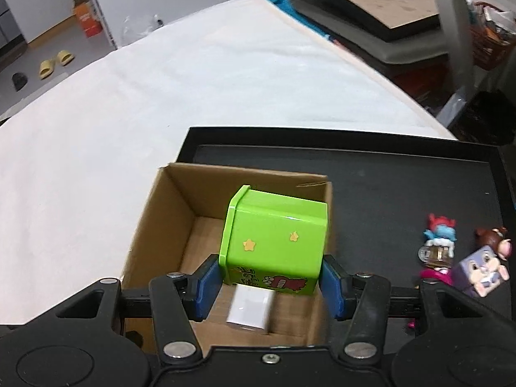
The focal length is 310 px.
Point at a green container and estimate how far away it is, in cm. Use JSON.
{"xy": [274, 235], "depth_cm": 12.1}
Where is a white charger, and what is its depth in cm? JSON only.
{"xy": [252, 303], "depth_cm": 26.1}
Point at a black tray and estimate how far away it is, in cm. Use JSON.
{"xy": [389, 181], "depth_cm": 34.6}
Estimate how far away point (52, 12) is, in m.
1.77
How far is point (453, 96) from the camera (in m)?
0.64
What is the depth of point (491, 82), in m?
0.65
